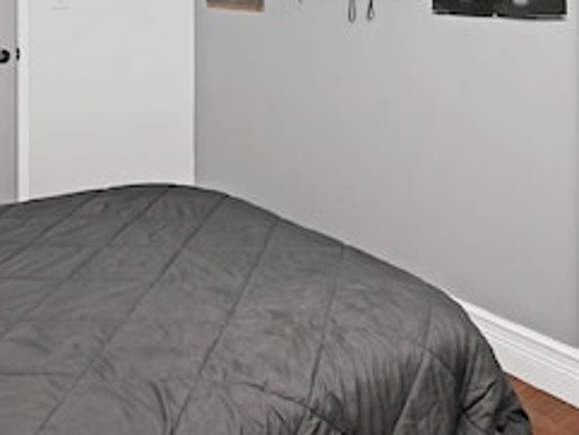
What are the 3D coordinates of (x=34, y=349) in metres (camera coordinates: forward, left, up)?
(1.54, 0.42, -0.21)

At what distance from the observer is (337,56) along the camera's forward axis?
367 centimetres

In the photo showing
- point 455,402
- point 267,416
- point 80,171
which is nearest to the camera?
point 267,416

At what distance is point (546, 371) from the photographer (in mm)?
2834

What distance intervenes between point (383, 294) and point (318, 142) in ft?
7.05

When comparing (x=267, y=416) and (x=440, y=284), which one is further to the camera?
(x=440, y=284)

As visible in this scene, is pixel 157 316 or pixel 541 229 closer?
pixel 157 316

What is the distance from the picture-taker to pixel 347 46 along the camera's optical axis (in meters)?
3.60

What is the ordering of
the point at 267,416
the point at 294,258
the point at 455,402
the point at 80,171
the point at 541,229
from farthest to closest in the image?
the point at 80,171 > the point at 541,229 > the point at 294,258 > the point at 455,402 > the point at 267,416

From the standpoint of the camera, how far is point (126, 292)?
179cm

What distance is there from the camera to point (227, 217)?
2266 millimetres

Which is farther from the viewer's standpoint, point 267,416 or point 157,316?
point 157,316

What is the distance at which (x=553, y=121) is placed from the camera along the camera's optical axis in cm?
269

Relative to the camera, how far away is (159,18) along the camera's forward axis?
4681 millimetres

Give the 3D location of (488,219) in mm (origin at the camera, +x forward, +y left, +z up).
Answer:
(3009, -683, -7)

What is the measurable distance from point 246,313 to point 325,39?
2.26 m

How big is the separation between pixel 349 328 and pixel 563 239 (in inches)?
52.8

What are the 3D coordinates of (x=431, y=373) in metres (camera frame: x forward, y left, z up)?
(1.61, -0.25, -0.28)

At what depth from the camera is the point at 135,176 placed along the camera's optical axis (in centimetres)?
476

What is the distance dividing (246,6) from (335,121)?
35.8 inches

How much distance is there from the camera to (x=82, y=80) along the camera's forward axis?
4526 millimetres

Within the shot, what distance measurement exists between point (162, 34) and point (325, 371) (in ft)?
11.5

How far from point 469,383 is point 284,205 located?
2.49 meters
